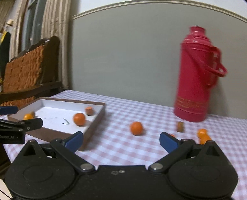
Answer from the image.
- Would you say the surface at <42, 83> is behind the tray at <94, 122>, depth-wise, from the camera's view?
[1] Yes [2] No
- 1
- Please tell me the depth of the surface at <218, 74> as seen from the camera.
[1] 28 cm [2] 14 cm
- 1
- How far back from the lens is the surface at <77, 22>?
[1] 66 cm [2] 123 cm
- 1
